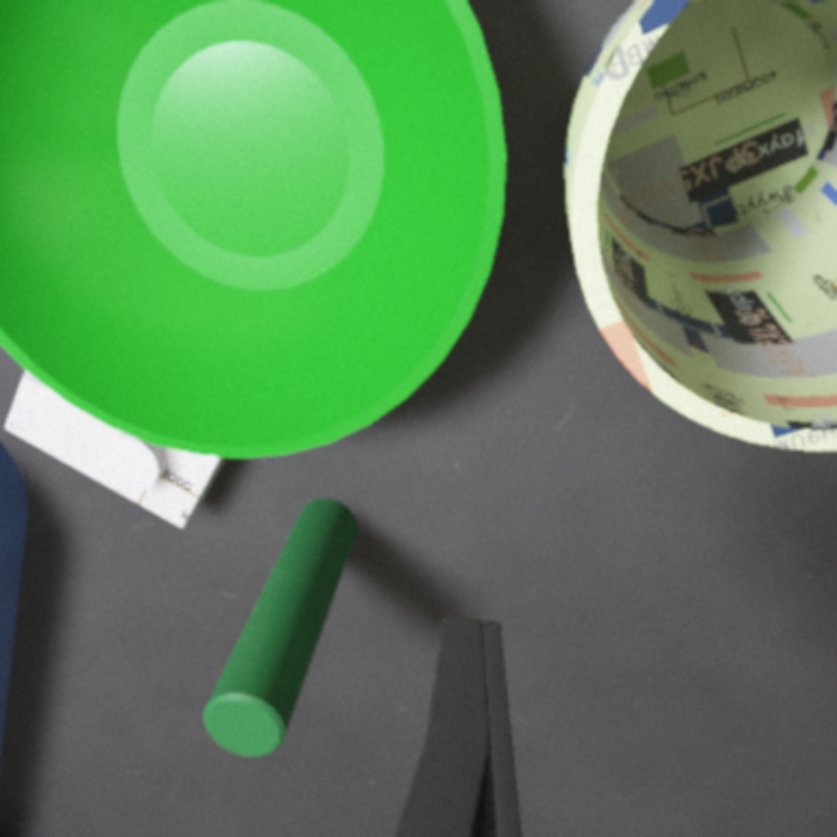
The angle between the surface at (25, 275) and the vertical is 26°.
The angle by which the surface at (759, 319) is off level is 86°.
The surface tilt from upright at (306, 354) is 38°.
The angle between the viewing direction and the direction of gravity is 27°.
